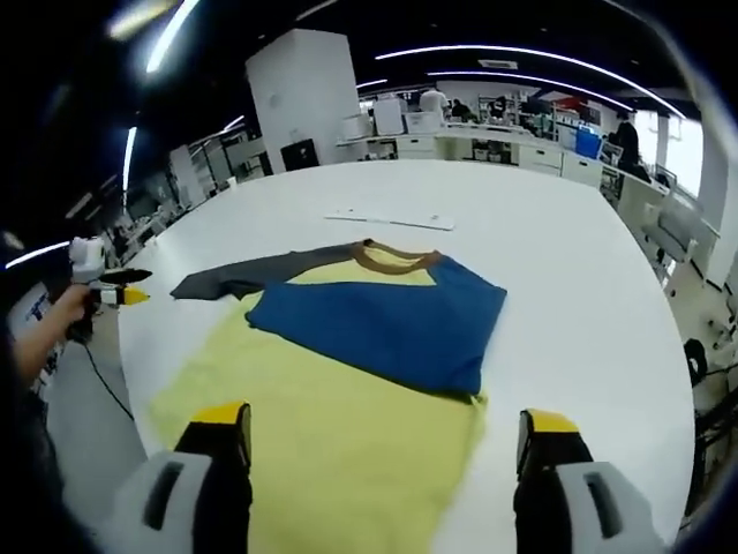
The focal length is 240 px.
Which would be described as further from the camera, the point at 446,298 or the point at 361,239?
the point at 361,239

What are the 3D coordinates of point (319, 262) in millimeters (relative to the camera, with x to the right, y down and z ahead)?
(-98, -54, 386)

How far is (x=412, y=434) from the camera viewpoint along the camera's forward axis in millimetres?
178

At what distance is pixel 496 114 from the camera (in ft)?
12.444

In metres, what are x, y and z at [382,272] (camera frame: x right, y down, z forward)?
(0.003, -0.032, 0.338)

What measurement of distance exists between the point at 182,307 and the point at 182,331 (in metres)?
0.091

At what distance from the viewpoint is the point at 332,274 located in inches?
13.94

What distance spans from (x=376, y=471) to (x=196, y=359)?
0.942 feet

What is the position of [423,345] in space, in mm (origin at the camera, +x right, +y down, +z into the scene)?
(43, 49, 235)

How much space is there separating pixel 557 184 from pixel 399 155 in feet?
6.139

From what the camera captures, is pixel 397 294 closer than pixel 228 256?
Yes

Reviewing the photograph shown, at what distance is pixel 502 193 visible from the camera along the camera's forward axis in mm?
517

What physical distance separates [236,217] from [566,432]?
97.1 centimetres

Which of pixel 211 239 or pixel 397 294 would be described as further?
pixel 211 239

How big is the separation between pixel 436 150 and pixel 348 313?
7.276 feet

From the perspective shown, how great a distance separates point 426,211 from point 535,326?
1.086 ft

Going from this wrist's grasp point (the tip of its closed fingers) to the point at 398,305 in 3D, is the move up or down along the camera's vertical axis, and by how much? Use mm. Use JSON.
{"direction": "up", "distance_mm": 44}

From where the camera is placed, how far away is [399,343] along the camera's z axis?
243mm

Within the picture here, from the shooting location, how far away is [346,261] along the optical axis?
0.375 meters

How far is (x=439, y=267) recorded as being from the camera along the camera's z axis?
0.328 metres

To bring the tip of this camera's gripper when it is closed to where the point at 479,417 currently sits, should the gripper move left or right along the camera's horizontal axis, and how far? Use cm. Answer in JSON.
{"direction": "right", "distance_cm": 7.3}

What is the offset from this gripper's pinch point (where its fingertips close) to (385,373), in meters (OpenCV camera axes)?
(-0.006, 0.018, 0.095)

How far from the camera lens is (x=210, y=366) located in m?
0.257

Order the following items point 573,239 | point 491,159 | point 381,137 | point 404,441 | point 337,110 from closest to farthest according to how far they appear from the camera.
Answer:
point 404,441, point 573,239, point 381,137, point 337,110, point 491,159

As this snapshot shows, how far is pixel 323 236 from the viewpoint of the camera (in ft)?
1.541

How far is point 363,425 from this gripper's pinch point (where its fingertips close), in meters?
0.088

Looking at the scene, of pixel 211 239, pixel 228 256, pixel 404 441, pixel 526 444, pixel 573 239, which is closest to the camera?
pixel 526 444
